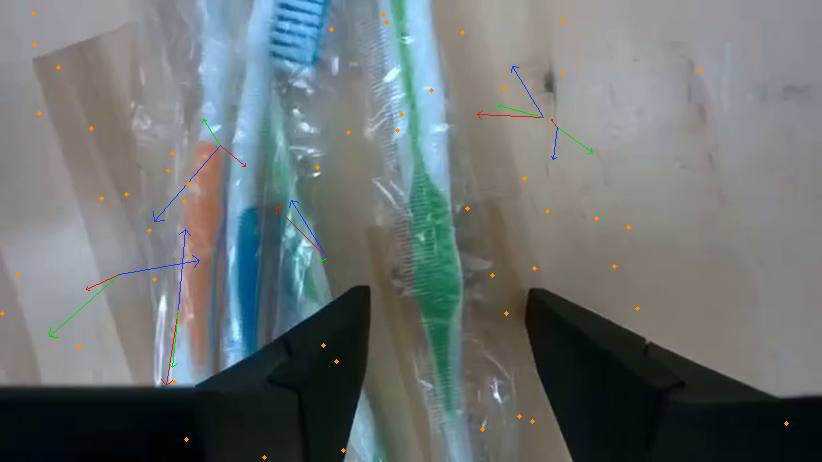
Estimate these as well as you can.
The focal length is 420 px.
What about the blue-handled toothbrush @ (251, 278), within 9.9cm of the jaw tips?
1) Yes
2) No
1)
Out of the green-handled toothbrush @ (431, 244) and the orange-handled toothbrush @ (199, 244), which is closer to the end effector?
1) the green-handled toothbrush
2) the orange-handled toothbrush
1)
